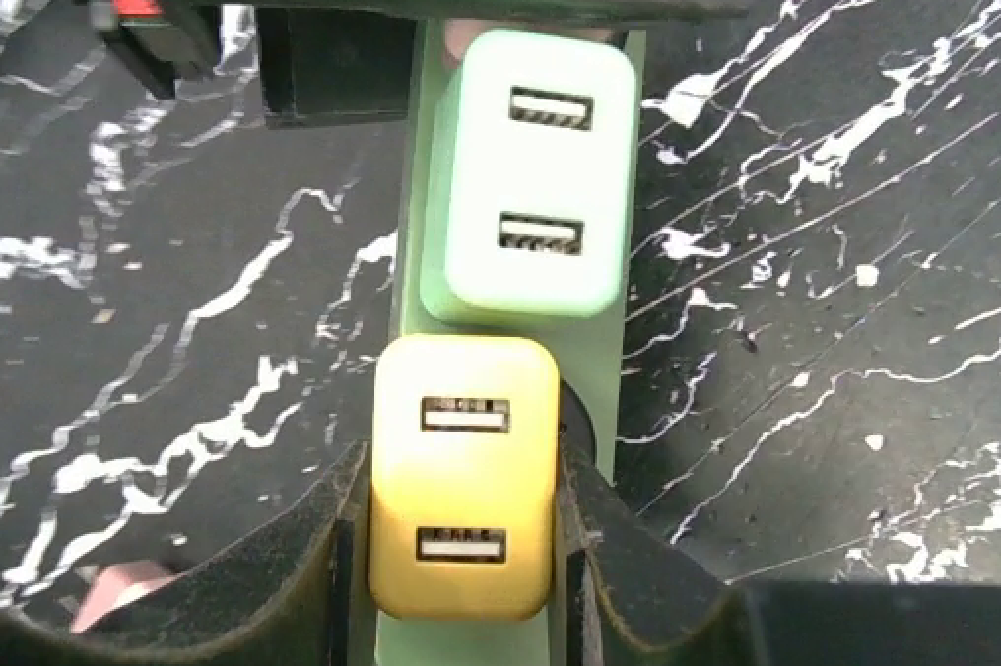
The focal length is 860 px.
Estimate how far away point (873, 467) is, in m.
0.24
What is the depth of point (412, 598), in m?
0.12
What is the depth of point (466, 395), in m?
0.12
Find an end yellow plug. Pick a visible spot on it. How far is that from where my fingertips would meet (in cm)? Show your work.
Where the fingertips would meet: at (468, 463), depth ~ 14.9 cm
End yellow plug: at (462, 387), depth ~ 12.0 cm
Forward = object depth - fingertip depth = 12.0 - 14.9 = -2.9 cm
Right of the fingertips ~ 0.1 cm
Down from the fingertips ~ -1.4 cm
Straight-line distance = sqrt(forward**2 + right**2 + down**2) = sqrt((-2.9)**2 + 0.1**2 + (-1.4)**2) = 3.2 cm
